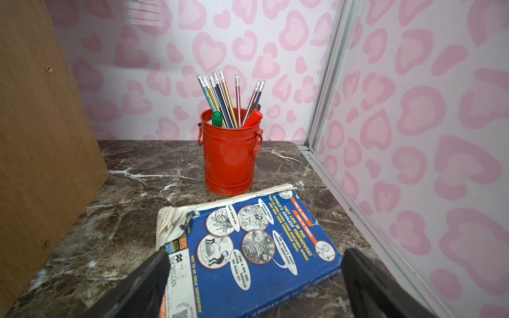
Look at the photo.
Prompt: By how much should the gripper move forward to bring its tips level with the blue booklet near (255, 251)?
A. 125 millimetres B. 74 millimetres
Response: B

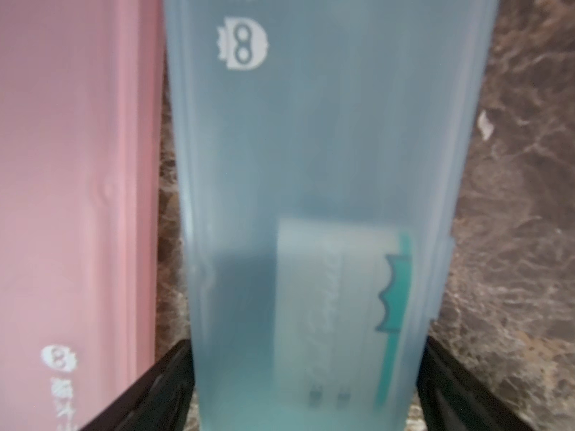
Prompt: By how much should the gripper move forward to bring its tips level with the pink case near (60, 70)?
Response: 18 millimetres.

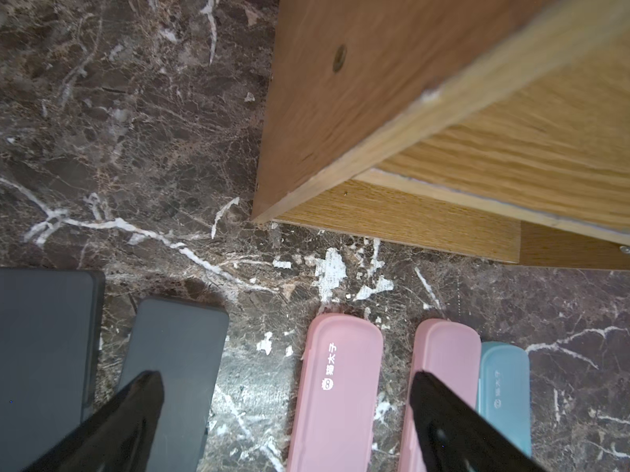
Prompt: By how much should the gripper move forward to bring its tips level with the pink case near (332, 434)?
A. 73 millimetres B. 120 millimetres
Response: A

